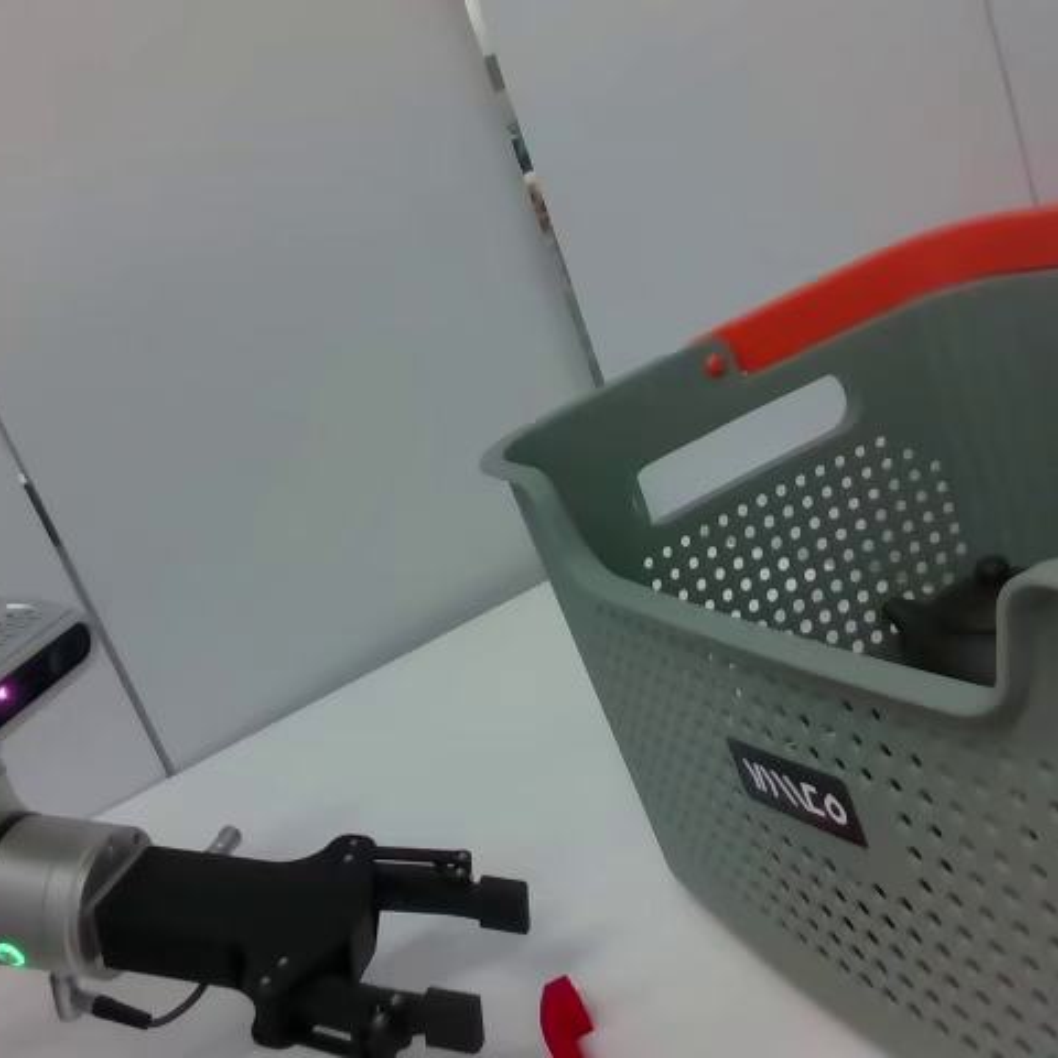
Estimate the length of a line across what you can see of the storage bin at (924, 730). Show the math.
Real size ≈ 27.9 cm
Edge pixels: (791, 298), (791, 981)
Size in pixels = 981 - 298 = 683 px
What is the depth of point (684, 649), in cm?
41.1
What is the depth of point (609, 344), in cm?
92.7
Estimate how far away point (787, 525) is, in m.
0.583
